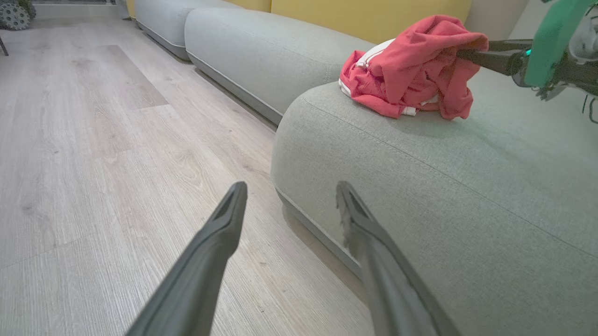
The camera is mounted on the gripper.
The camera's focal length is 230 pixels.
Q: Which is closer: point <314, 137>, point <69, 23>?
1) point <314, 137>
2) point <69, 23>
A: 1
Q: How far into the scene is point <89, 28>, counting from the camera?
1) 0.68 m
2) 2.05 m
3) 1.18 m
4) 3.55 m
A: 2
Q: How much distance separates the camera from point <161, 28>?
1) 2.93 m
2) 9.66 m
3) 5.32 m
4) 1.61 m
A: 4
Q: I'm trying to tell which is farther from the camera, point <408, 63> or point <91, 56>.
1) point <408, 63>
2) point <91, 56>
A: 2
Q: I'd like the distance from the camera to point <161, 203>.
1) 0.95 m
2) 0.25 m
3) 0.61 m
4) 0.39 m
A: 3
